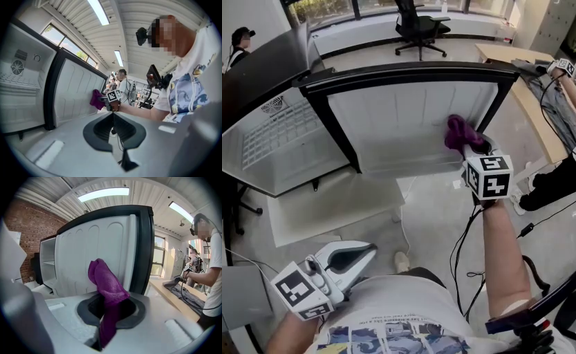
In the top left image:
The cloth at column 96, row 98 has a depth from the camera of 41 cm.
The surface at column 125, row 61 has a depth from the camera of 246 cm.
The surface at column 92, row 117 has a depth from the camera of 8 cm.
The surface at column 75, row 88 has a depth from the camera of 26 cm.
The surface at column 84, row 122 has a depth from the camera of 6 cm.
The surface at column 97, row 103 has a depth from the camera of 42 cm.
